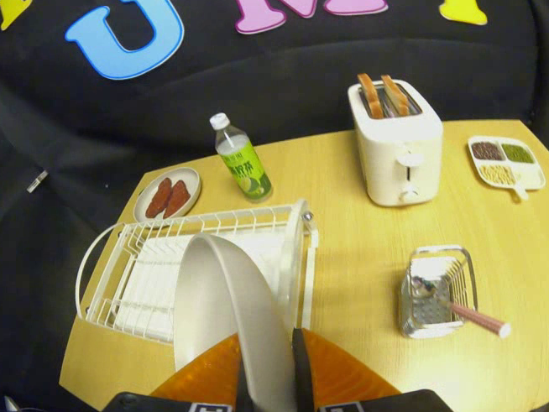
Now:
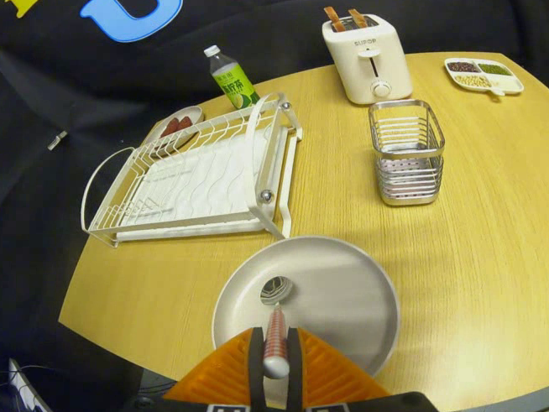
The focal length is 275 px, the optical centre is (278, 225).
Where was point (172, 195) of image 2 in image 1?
[174, 290]
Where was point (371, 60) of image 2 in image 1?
[409, 167]
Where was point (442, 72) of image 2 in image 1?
[465, 157]
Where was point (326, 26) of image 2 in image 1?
[355, 96]
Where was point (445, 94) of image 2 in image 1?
[467, 191]
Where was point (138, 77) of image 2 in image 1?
[126, 121]
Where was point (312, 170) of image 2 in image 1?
[332, 289]
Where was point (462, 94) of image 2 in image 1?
[484, 192]
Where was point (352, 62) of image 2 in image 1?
[386, 164]
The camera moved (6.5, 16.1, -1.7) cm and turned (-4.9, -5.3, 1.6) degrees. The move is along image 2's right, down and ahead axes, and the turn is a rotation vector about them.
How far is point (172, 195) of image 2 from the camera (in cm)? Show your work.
Match in image 1: (174, 290)
Lens distortion: too large to triangulate
Depth ≈ 49.9 cm
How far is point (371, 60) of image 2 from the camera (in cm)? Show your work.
Match in image 1: (409, 167)
Lens distortion: too large to triangulate
Depth ≈ 33.6 cm
